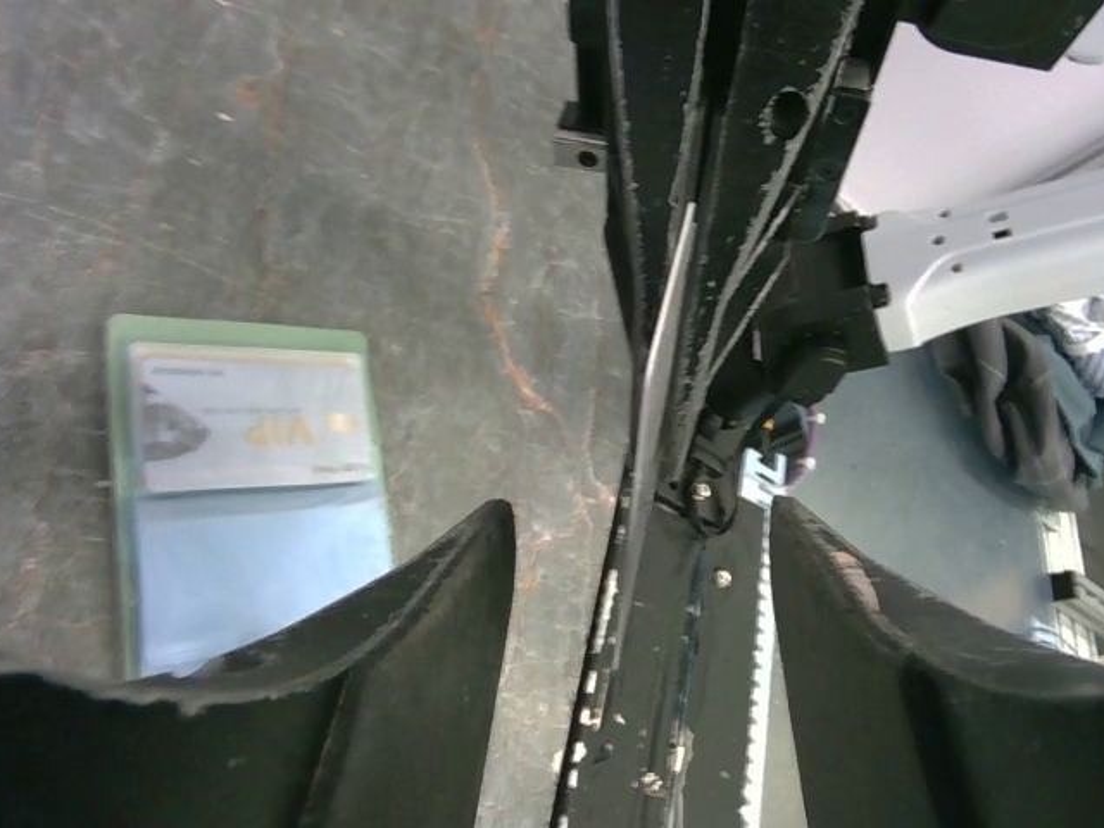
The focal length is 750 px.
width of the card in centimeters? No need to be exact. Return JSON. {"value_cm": 6}
